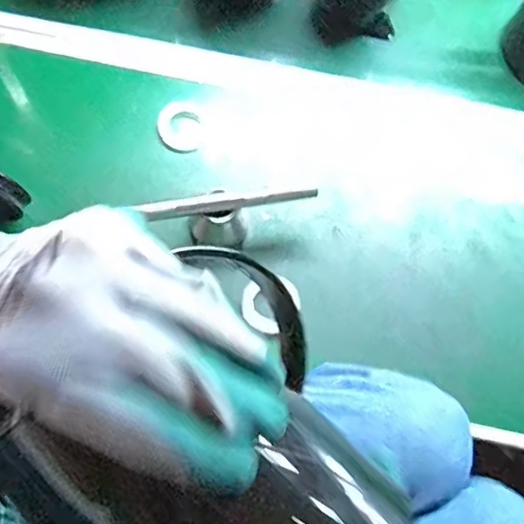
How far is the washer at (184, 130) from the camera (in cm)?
64.2
